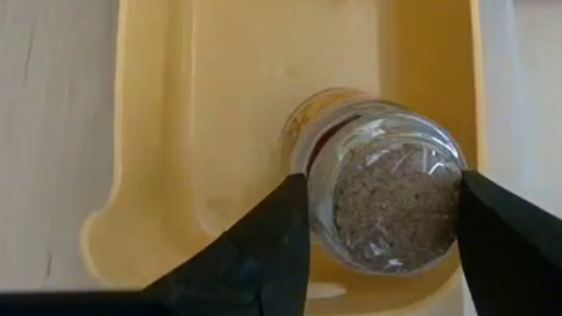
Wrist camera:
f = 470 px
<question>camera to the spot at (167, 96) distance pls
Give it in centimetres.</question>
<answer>The camera is 17.7 cm from the spot at (167, 96).</answer>
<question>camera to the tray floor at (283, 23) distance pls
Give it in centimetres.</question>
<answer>The camera is 18.4 cm from the tray floor at (283, 23).</answer>
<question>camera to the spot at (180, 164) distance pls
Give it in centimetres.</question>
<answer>The camera is 17.9 cm from the spot at (180, 164).</answer>
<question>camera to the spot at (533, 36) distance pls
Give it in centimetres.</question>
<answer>The camera is 18.2 cm from the spot at (533, 36).</answer>
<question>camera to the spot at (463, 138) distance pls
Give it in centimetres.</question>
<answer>The camera is 12.8 cm from the spot at (463, 138).</answer>
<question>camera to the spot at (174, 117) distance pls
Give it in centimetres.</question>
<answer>The camera is 17.9 cm from the spot at (174, 117).</answer>
